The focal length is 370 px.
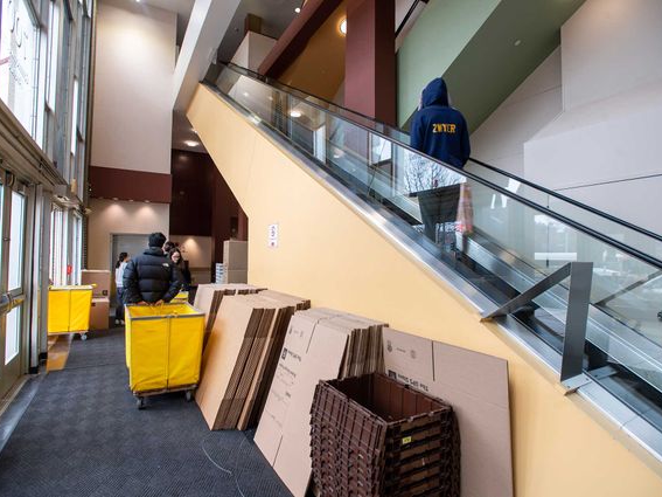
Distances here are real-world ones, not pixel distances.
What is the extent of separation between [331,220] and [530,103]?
4114mm

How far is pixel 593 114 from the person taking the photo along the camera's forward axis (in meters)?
4.31

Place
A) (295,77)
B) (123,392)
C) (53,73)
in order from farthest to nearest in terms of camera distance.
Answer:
(295,77), (53,73), (123,392)

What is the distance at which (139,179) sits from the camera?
10.1 m

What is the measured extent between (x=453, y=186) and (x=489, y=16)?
321 centimetres

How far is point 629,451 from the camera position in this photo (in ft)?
4.20

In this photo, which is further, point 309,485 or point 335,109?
point 335,109

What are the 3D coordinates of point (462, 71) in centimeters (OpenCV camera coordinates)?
(183, -245, 510)

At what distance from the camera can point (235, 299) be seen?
140 inches

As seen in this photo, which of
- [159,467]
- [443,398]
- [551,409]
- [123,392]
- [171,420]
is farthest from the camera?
[123,392]

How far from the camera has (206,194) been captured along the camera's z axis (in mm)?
16359

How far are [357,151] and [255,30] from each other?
10247 mm

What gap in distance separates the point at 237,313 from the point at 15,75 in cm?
350

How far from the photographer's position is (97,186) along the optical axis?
9.54 meters

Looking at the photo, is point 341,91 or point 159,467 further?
point 341,91

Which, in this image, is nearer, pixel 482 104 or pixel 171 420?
pixel 171 420

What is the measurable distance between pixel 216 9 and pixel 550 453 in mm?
7233

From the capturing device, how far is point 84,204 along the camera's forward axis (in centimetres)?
856

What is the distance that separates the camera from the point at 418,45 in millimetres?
5680

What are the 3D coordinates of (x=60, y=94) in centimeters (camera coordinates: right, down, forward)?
(-408, -232, 545)

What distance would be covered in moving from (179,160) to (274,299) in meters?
14.9

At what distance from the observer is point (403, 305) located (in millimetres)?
2367

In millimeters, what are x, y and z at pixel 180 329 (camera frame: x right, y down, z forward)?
(-1355, 724, 3270)
